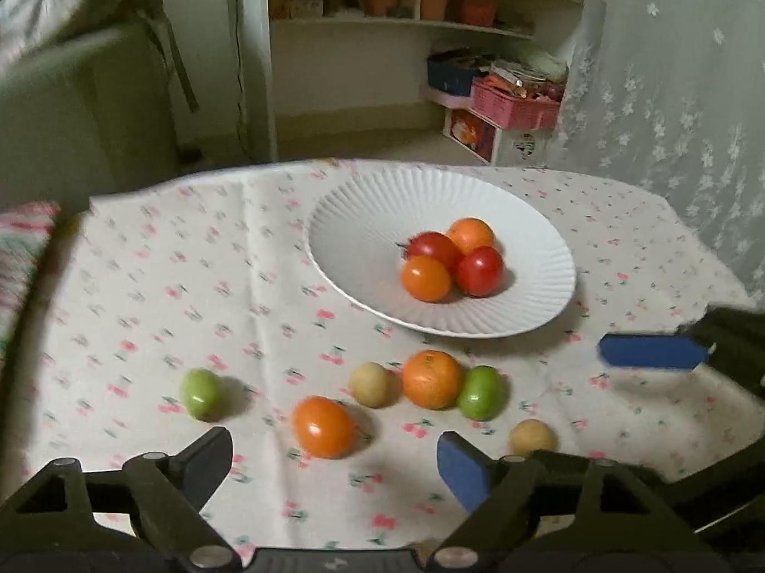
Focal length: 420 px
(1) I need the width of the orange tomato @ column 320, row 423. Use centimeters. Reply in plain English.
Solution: The breadth of the orange tomato @ column 320, row 423 is about 3 cm.
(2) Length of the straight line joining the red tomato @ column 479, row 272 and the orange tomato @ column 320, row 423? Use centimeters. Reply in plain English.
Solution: The Euclidean distance from the red tomato @ column 479, row 272 to the orange tomato @ column 320, row 423 measures 15 cm.
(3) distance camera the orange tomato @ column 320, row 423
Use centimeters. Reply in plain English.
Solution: In camera coordinates, the orange tomato @ column 320, row 423 has a depth of 22 cm.
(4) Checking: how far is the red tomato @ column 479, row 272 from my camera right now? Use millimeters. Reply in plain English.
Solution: The distance between the lens and the red tomato @ column 479, row 272 is 275 mm.
